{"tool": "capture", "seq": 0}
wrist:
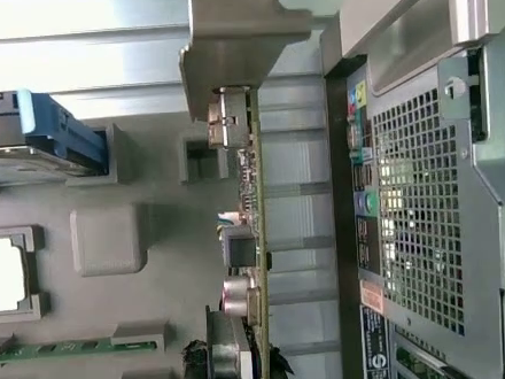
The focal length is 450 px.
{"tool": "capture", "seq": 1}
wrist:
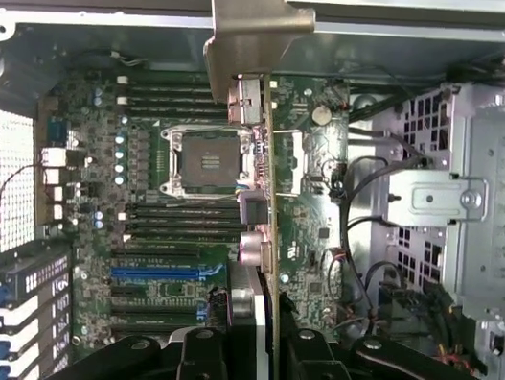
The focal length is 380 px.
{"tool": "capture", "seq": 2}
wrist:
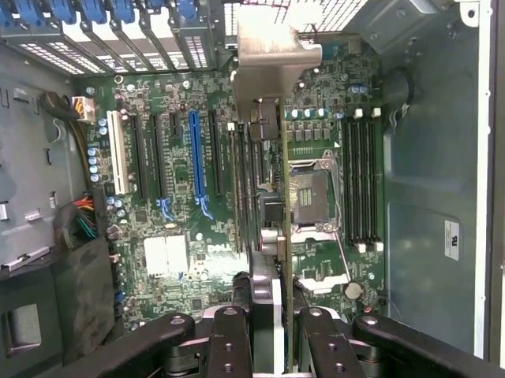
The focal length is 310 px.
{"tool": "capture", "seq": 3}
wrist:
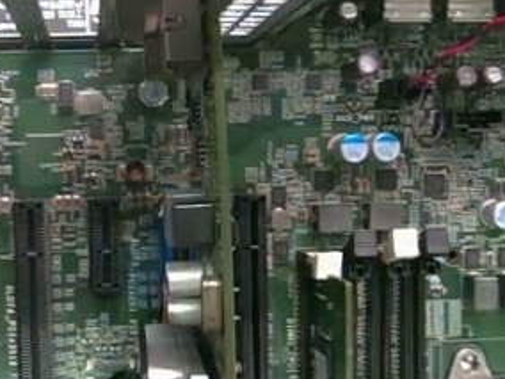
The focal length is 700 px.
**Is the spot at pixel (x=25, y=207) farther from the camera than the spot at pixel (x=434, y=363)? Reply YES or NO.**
NO

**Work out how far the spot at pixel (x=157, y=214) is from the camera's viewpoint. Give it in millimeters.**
199 millimeters

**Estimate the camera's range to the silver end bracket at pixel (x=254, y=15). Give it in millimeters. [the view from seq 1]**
99 millimeters

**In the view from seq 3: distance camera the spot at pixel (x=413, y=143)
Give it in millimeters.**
216 millimeters

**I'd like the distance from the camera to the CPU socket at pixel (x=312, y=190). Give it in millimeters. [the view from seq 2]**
345 millimeters

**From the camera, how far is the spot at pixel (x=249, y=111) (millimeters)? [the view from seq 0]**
122 millimeters

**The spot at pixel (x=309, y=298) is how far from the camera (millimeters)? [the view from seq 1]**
405 millimeters

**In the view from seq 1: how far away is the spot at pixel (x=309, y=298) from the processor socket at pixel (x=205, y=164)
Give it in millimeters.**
180 millimeters

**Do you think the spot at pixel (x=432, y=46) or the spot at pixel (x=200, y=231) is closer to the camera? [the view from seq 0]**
The spot at pixel (x=432, y=46)

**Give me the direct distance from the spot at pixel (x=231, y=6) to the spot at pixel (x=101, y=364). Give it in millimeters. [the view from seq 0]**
287 millimeters

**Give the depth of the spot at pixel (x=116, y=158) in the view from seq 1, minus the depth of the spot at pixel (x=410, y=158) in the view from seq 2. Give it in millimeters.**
79 millimeters

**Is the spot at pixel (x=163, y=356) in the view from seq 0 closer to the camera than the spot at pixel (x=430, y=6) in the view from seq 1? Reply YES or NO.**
NO

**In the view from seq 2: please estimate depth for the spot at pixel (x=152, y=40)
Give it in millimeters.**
241 millimeters

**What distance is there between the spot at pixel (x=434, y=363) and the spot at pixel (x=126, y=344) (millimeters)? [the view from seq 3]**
92 millimeters

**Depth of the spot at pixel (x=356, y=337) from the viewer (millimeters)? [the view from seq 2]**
97 millimeters

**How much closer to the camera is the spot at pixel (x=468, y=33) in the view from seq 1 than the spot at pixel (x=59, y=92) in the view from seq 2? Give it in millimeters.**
43 millimeters

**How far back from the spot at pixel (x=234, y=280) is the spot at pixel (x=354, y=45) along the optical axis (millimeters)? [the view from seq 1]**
145 millimeters

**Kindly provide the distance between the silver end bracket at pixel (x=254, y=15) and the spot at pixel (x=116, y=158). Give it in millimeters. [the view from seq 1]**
311 millimeters

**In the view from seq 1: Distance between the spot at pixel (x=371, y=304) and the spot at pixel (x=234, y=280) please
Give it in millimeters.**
293 millimeters

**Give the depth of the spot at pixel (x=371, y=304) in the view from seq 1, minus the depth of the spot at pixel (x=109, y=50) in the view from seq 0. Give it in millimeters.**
57 millimeters

